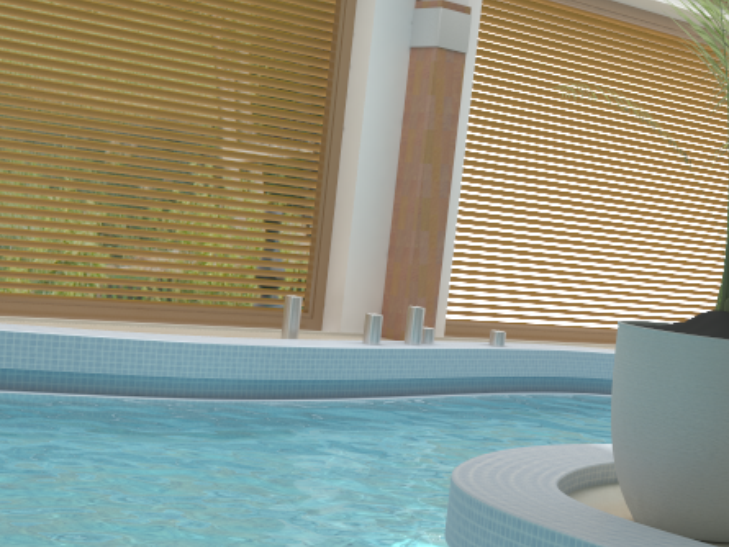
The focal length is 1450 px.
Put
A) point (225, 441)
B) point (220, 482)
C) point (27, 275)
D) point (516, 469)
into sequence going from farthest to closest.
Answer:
point (27, 275) > point (225, 441) > point (220, 482) > point (516, 469)

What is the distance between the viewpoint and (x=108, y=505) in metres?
5.32

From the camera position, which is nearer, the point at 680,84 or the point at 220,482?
the point at 220,482

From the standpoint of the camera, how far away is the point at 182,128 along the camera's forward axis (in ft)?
34.3

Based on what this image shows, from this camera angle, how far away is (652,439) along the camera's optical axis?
4387mm

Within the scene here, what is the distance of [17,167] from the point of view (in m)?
9.69

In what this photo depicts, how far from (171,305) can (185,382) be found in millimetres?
1909

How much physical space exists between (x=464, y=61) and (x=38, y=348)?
4.41 meters

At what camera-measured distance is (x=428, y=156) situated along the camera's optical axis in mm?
10846

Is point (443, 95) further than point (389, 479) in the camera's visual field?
Yes

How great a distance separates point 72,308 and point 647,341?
601 cm

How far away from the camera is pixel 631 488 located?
177 inches

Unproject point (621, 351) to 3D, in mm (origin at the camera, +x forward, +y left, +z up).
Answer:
(4535, -811, -245)

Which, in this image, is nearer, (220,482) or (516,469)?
(516,469)

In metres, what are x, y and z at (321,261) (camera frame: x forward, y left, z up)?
(10.98, 0.31, 0.09)

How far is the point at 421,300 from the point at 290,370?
242cm

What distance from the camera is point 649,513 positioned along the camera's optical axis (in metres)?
4.47

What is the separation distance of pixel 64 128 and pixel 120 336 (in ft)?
7.28

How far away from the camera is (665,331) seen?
4.35 meters

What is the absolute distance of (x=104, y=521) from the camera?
504 centimetres

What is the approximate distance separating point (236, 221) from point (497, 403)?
2.42 m

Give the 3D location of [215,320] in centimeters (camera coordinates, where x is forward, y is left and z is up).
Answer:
(1043, 105, -34)

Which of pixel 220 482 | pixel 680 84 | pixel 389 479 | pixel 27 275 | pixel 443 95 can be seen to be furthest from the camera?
pixel 680 84
